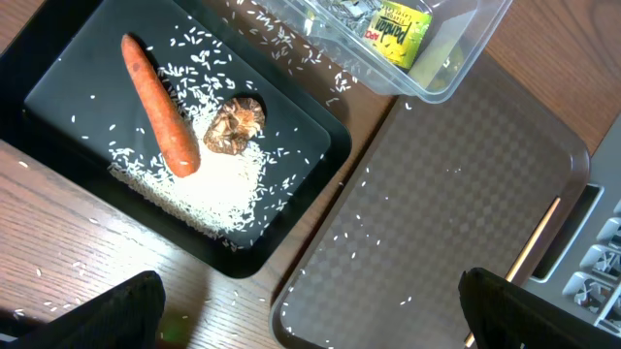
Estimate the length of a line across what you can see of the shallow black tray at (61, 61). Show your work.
Actual size ~ 19.5 cm
Edge pixels: (114, 204), (224, 24)
Apparent size = sqrt((224 - 114)**2 + (204 - 24)**2) = 211 px
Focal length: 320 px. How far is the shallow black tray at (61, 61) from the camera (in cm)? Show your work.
Depth = focal length * actual size / apparent size = 320 * 19.5 / 211 = 29.6 cm
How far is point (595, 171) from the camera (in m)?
0.424
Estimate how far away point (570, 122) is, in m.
0.417
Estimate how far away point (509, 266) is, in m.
0.430
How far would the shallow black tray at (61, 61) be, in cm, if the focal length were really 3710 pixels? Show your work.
Depth = focal length * actual size / apparent size = 3710 * 19.5 / 211 = 342.9 cm
